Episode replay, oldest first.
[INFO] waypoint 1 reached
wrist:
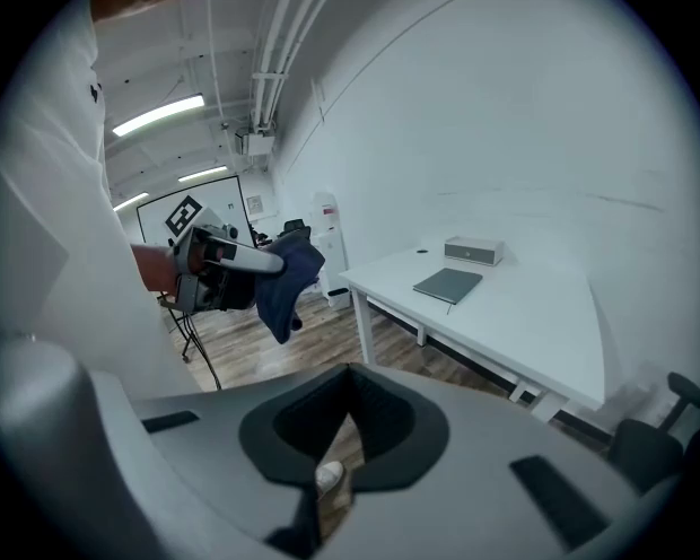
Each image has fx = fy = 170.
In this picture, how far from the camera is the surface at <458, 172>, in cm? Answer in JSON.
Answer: {"answer_cm": 64.3}
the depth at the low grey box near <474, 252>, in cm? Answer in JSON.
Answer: {"answer_cm": 61.3}
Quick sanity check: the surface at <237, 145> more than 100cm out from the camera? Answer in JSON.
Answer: {"answer": true}
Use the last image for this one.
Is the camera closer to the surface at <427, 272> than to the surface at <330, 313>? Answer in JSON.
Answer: {"answer": true}
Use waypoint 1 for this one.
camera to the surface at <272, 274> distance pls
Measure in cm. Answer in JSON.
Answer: {"answer_cm": 19.6}
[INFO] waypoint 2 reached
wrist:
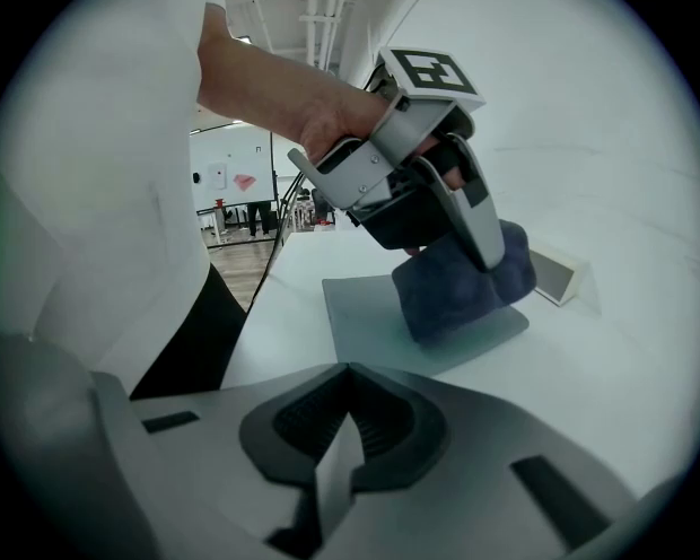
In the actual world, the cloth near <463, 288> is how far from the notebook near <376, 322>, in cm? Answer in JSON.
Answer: {"answer_cm": 8.5}
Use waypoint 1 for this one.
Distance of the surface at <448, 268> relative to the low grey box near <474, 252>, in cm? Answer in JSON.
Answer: {"answer_cm": 14.0}
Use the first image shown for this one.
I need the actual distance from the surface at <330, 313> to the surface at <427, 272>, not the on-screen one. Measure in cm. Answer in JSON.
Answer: {"answer_cm": 129.2}
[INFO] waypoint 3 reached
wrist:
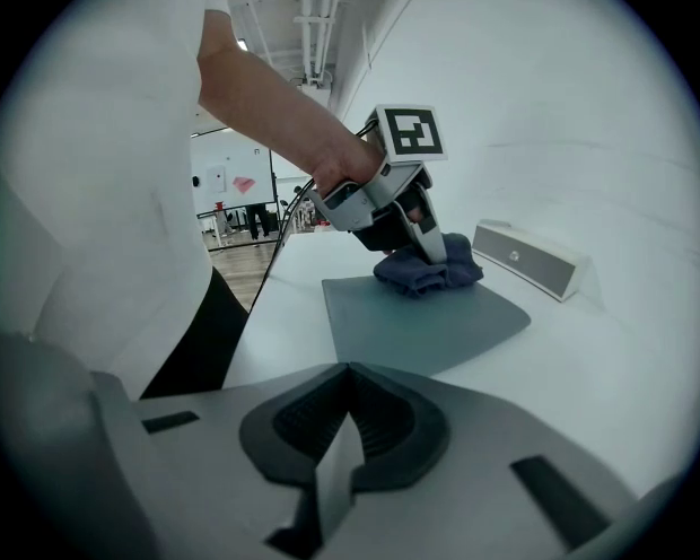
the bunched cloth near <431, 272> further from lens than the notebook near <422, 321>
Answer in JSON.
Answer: {"answer": true}
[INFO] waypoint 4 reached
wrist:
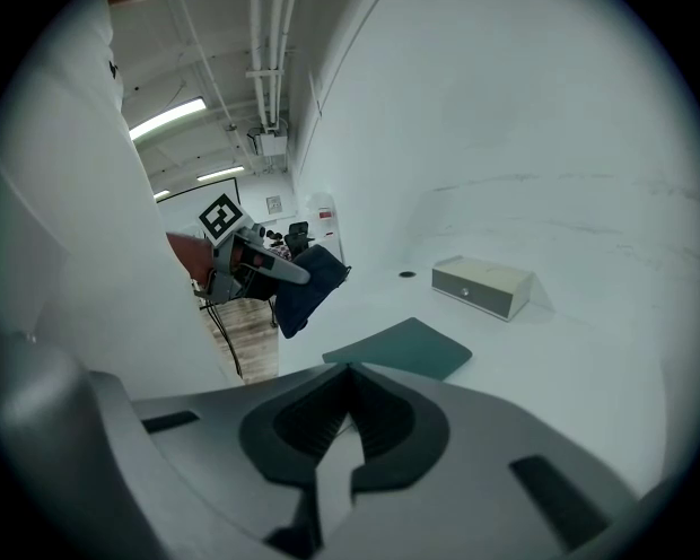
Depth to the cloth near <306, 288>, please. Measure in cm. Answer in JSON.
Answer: {"answer_cm": 25.1}
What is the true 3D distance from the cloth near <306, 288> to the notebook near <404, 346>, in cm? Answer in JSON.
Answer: {"answer_cm": 19.6}
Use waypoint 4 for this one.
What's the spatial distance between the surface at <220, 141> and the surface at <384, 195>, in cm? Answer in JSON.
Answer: {"answer_cm": 389.7}
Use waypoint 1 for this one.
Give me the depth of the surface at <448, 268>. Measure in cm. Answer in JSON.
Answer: {"answer_cm": 63.0}
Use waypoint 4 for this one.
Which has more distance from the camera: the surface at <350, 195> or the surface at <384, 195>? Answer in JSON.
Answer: {"answer": "surface at <350, 195>"}
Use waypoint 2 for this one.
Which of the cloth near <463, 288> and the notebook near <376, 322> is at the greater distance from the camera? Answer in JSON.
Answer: {"answer": "notebook"}
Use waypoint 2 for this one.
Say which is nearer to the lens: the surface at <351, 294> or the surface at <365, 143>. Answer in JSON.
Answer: {"answer": "surface at <365, 143>"}
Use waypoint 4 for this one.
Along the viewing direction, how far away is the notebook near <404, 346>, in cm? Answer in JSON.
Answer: {"answer_cm": 28.4}
